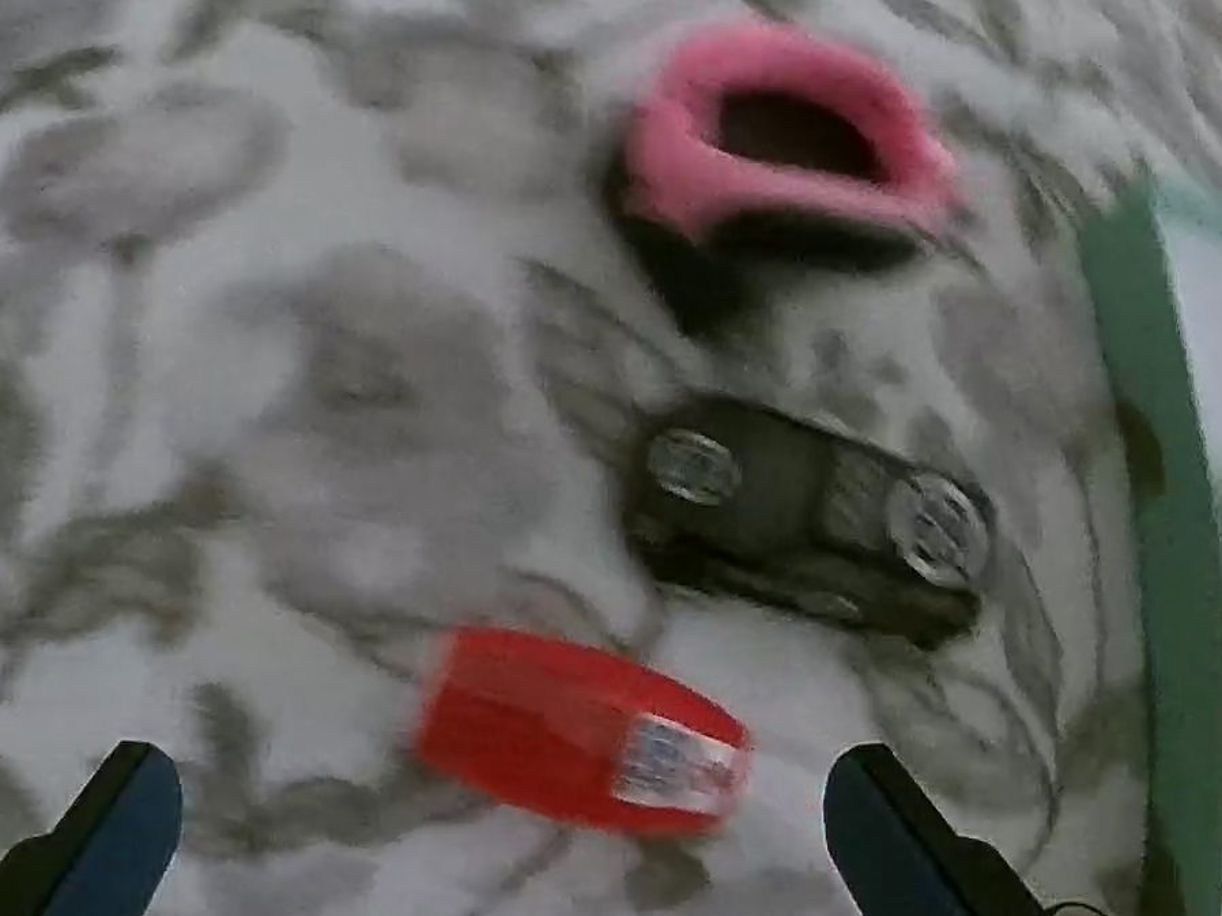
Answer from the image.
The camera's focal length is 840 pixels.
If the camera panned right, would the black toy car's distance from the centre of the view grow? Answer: no
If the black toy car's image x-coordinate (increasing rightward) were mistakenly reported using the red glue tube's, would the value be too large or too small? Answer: too small
